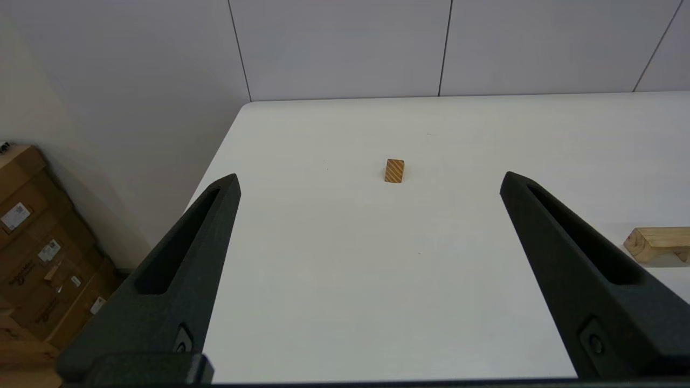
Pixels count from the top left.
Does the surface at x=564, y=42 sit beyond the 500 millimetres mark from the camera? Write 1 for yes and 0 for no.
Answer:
1
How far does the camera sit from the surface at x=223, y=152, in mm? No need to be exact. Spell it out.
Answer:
Five hundred ninety millimetres
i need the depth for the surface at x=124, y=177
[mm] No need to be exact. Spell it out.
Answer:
Nine hundred nine millimetres
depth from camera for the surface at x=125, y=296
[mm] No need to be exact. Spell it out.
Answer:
Seventy-one millimetres
